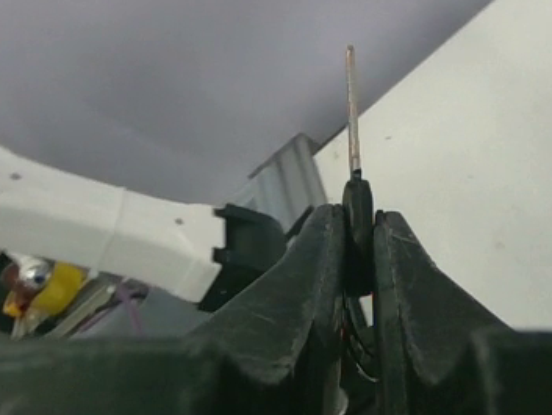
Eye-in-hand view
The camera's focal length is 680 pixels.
[request] Checking: how far is pixel (254, 129) from my camera right now? No need to be exact.
[reply] Somewhere near 84 centimeters.
[request] How much distance separates the camera from pixel (466, 309)? No need to be exact.
[reply] About 9 centimeters from the camera.
[request] Estimate the distance from the camera to pixel (521, 185). No need to be exact.
[reply] 56 centimeters, roughly.
[request] What's the distance from my viewpoint to pixel (240, 392)? No need to be exact.
[reply] Pixel (240, 392) sits about 4 centimeters away.
[request] Quick one: depth of pixel (482, 101)? No need to be exact.
[reply] It's about 65 centimeters away.
[request] Estimate the camera's range to pixel (280, 241). No need to be exact.
[reply] About 59 centimeters.
